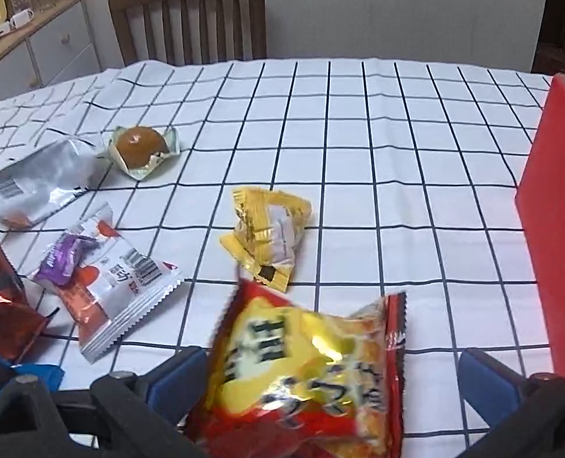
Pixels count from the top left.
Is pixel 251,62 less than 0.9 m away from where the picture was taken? yes
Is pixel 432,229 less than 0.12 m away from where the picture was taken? no
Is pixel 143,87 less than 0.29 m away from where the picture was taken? no
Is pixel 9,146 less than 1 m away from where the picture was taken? yes
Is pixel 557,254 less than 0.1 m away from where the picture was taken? no
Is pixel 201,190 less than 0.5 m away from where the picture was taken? yes
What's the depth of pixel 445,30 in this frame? Around 1.040 m.
